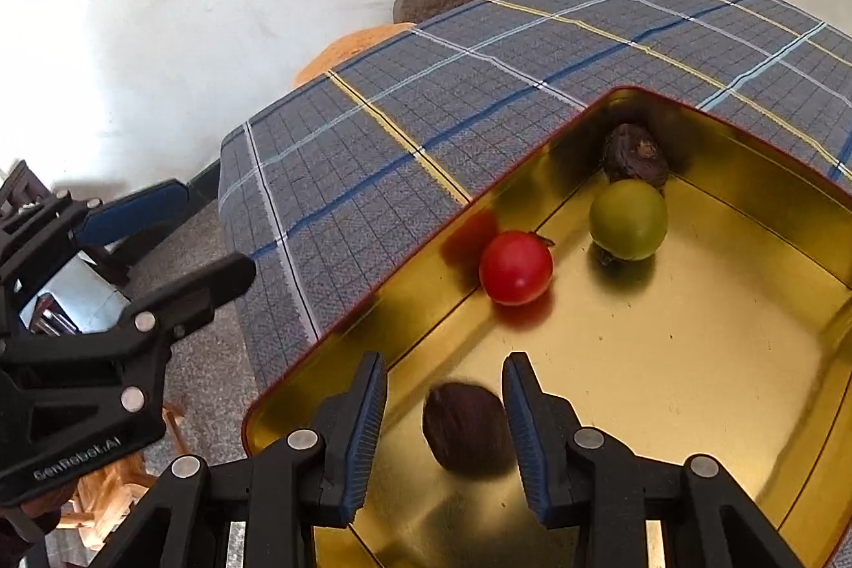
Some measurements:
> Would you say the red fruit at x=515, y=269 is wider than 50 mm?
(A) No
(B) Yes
A
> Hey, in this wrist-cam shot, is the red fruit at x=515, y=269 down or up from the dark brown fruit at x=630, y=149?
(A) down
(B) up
A
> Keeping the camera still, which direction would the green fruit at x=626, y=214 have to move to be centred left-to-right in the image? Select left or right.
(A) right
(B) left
B
